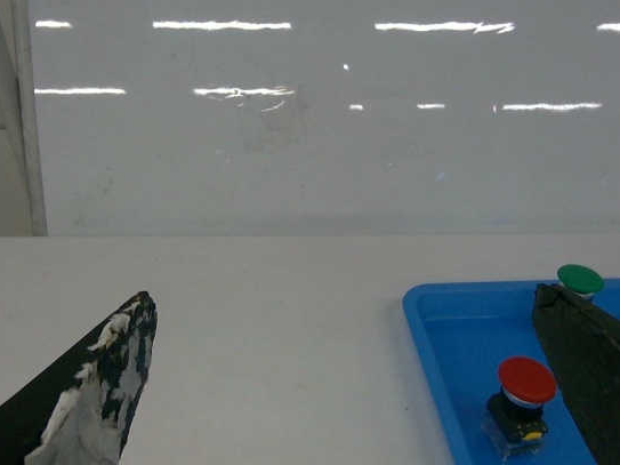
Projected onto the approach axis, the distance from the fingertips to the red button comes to 5.4 inches.
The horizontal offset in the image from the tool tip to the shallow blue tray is 6.0 inches to the right.
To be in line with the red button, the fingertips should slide 5.9 inches to the right.
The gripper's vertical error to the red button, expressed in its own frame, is 7.8 inches down.
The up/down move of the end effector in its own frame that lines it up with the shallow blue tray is 10.7 inches down.
